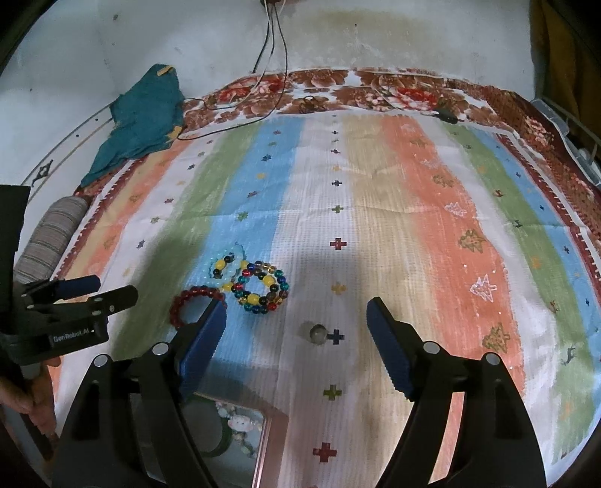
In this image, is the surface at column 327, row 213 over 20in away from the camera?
No
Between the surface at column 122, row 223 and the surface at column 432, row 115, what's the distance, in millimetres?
857mm
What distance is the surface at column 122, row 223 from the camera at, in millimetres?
393mm
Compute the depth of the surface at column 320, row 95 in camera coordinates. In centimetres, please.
64cm
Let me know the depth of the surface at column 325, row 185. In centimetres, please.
36cm
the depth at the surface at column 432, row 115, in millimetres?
520mm
